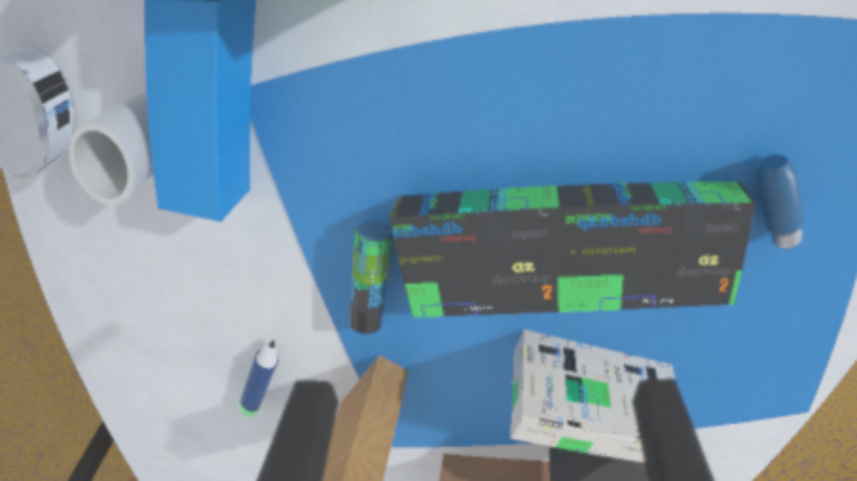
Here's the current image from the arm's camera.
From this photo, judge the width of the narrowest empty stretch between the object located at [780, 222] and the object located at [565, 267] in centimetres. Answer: approximately 0.7 cm
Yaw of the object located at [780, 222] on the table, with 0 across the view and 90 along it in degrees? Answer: approximately 60°
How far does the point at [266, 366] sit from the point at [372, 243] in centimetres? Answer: approximately 14.9 cm
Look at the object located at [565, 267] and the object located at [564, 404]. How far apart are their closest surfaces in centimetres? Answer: approximately 3.4 cm
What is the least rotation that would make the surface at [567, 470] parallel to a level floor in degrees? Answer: approximately 90°
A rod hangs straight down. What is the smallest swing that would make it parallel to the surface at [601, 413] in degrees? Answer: approximately 0°
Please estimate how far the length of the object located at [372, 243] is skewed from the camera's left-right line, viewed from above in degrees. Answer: approximately 82°
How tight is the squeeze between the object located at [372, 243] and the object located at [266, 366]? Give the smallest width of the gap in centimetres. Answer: approximately 6.8 cm
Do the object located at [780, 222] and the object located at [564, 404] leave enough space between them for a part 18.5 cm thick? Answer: no
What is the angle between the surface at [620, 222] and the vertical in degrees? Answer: approximately 90°
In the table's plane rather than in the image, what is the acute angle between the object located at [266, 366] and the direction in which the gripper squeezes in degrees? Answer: approximately 59°
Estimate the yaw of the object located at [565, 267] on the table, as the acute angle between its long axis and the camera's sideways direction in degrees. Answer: approximately 10°
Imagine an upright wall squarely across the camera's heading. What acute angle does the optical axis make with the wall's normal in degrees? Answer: approximately 56°
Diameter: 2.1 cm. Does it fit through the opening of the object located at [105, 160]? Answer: yes
